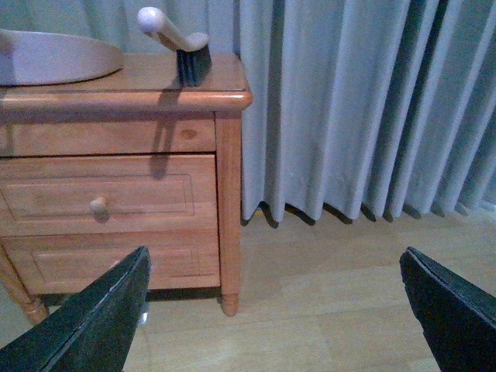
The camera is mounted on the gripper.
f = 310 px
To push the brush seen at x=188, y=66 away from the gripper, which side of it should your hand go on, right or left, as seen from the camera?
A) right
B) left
A

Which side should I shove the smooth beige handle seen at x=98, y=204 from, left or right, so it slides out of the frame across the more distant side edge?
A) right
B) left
B

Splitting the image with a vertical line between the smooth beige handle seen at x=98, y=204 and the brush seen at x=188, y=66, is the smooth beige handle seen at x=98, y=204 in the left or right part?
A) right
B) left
B

